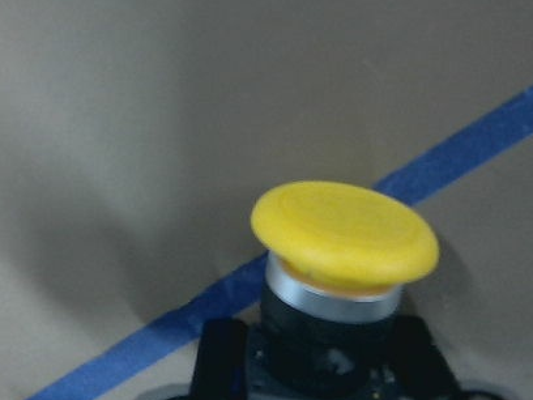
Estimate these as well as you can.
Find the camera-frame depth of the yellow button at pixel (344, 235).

124 millimetres

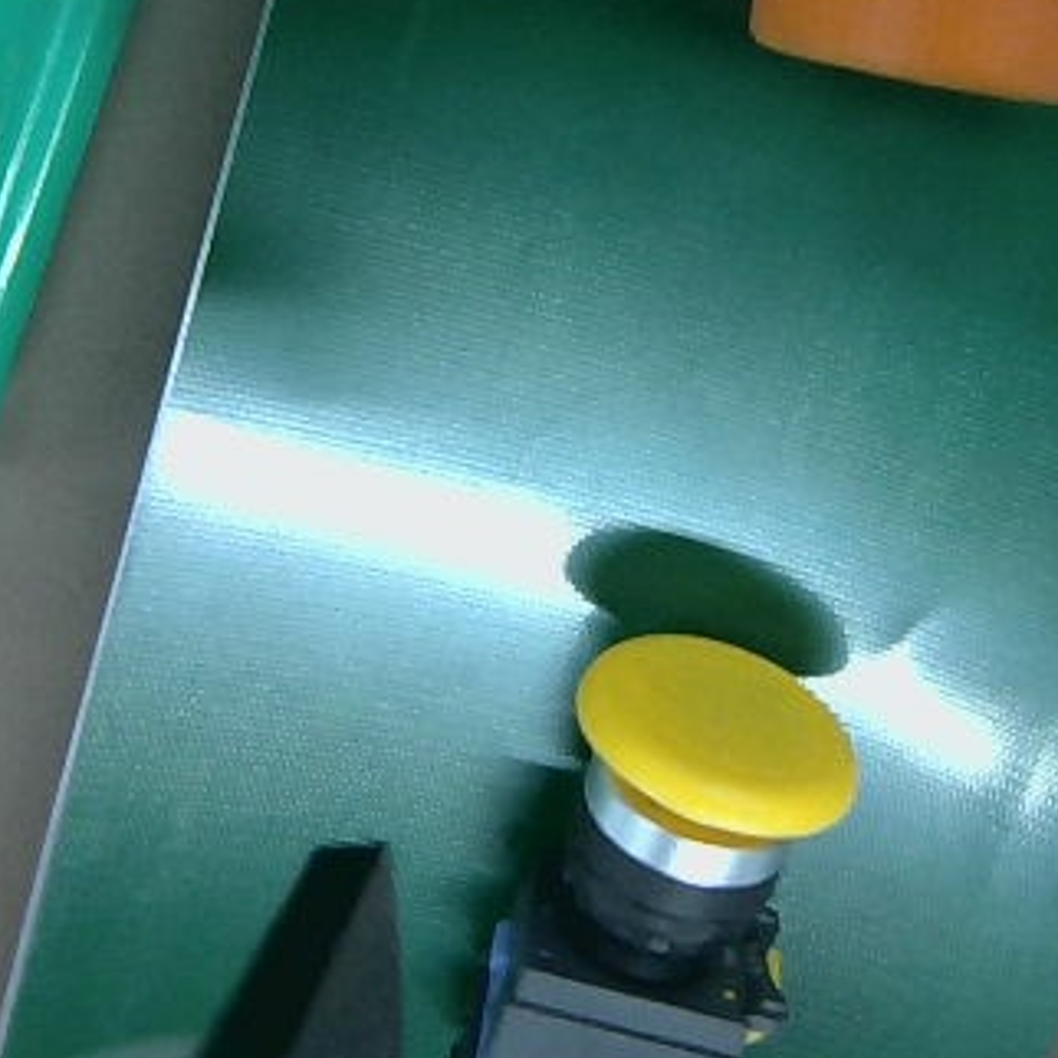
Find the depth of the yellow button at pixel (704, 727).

198 millimetres

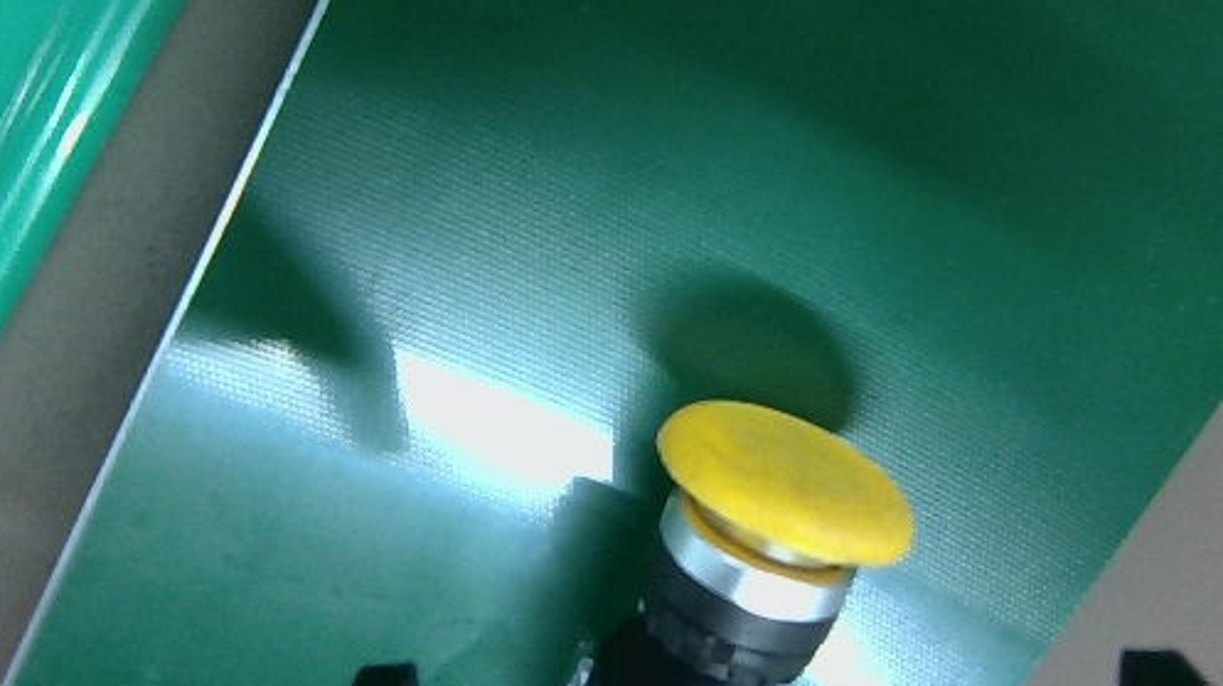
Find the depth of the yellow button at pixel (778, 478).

156 millimetres

